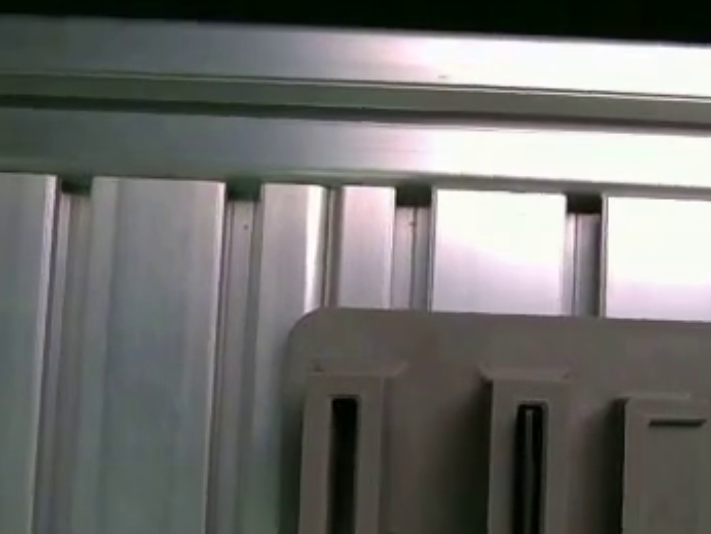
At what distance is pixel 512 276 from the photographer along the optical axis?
0.18 meters

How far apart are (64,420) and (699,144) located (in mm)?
158

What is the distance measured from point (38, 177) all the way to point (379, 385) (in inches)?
3.84

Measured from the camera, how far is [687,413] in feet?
0.53

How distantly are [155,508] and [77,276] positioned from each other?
0.183ft

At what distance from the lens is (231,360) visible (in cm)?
18.8

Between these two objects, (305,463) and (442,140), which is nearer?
(305,463)

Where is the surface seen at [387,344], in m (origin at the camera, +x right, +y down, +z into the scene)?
(0.007, 0.017, 0.180)

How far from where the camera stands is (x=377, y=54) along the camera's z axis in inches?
7.60

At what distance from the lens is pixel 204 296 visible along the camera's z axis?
19.0cm

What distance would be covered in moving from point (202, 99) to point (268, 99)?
15mm

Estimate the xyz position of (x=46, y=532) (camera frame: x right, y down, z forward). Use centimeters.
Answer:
(-6.9, 6.0, 18.7)

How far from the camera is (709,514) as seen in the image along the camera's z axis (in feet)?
0.55

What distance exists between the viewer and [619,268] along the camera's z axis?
18.2 cm

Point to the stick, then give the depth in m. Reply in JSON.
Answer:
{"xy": [525, 516], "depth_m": 0.153}

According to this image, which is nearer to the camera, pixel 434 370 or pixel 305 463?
pixel 305 463

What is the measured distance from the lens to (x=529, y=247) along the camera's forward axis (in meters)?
0.18

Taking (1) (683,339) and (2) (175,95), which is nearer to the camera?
(1) (683,339)
